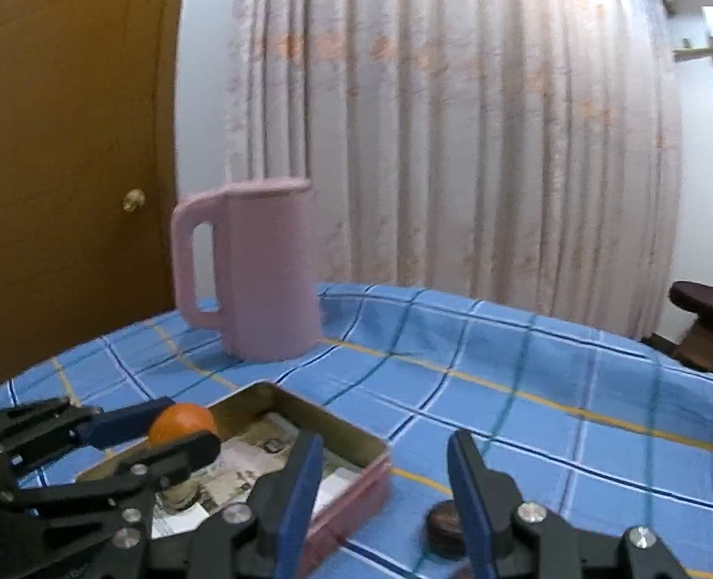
Question: Tell me the distance from the viewpoint to point x=259, y=45.
Answer: 86.6 cm from the camera.

Question: What's nearer the camera in this picture, point x=481, y=202 or point x=432, y=338?
Answer: I'd say point x=432, y=338.

Question: What's the z-distance of point x=102, y=544 from the camera?
Answer: Around 8.2 cm.

Question: What depth would a depth sensor at the camera report for point x=216, y=180?
Answer: About 96.3 cm from the camera.

Question: Estimate the distance between the camera and point x=277, y=563.
Answer: Approximately 5.7 cm.

Question: What's the distance to point x=400, y=234 from the camera position?
Answer: It's 122.0 cm away.

